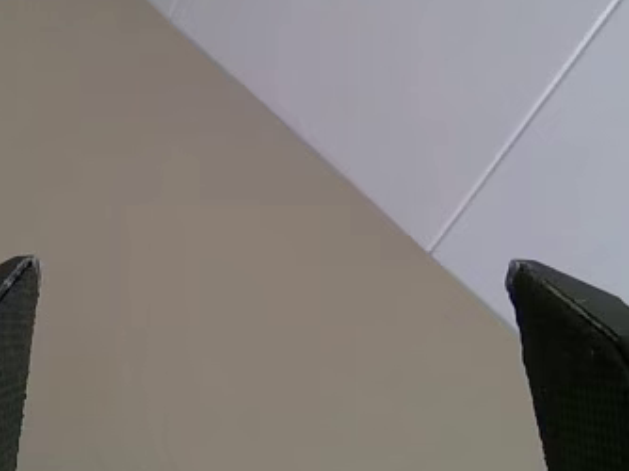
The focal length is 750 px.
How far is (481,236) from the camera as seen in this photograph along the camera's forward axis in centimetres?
70.9

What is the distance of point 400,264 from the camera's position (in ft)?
2.264

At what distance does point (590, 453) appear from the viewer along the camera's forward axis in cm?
9.0

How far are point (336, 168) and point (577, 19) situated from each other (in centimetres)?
26.7

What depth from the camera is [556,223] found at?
67.2 cm

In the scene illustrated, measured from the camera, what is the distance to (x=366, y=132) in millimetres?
756

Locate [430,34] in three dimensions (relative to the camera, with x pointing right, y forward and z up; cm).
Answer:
(10.7, 70.1, 18.8)

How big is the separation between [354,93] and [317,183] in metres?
0.102

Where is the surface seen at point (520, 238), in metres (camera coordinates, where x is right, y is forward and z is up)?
(0.179, 0.690, 0.000)

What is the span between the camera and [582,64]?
639 millimetres

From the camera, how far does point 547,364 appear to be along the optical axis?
0.330 feet

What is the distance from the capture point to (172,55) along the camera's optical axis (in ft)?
2.670

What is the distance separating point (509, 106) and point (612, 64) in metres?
0.086

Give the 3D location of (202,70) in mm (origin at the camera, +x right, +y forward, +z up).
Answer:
(-125, 824, 188)

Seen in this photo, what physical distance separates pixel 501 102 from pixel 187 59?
0.353m

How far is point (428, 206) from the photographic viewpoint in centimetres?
73.3
